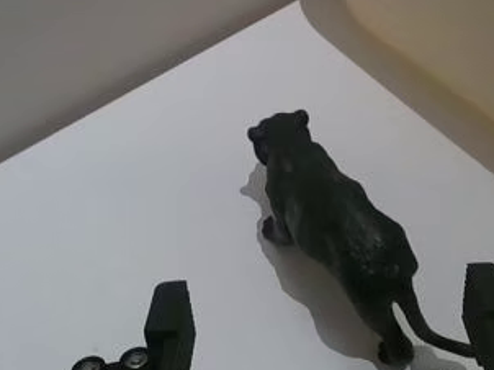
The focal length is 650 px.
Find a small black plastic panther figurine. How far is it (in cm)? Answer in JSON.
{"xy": [327, 218], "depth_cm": 18.6}
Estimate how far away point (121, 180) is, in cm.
25.5
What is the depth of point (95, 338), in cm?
21.2
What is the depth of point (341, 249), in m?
0.182
